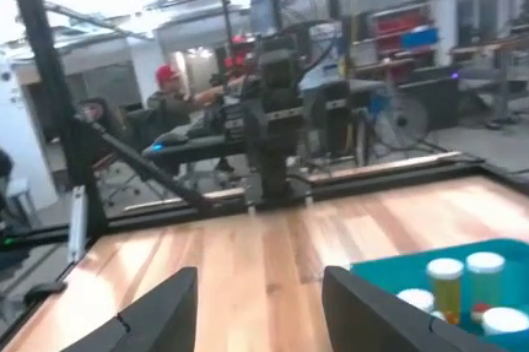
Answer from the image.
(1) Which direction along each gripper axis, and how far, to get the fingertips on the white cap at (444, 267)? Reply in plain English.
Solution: The gripper should go 179 mm to the right, 109 mm down and 210 mm forward.
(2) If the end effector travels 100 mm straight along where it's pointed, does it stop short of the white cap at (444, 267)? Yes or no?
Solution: yes
